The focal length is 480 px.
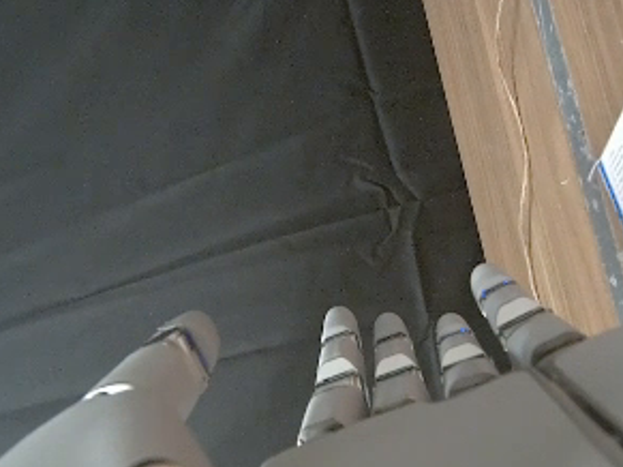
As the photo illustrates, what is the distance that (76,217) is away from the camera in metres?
0.577

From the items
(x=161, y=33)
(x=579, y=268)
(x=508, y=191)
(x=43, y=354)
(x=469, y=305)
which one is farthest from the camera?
(x=161, y=33)

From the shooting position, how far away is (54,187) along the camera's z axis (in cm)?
59.3

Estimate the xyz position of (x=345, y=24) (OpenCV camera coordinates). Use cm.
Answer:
(4.0, -21.5, 57.2)

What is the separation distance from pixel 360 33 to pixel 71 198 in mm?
380

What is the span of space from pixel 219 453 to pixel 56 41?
0.514 m

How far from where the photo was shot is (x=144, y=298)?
53.4cm

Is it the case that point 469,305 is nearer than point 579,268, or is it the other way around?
point 579,268

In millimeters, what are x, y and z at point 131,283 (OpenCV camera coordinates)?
(-201, 54, 541)

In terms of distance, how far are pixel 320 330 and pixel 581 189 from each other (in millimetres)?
296

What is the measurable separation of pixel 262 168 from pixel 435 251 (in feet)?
0.685

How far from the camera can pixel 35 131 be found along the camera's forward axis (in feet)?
2.035

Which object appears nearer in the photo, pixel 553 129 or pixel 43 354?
pixel 553 129

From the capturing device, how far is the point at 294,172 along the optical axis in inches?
21.18

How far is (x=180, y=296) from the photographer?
1.727ft

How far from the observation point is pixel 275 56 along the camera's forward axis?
1.899 ft

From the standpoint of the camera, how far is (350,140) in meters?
0.536

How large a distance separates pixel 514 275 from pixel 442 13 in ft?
0.809

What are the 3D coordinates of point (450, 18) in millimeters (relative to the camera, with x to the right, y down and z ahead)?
(129, -179, 457)

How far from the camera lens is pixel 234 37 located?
23.46 inches

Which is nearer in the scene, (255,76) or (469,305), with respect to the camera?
(469,305)

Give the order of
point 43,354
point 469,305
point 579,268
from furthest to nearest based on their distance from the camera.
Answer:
point 43,354, point 469,305, point 579,268
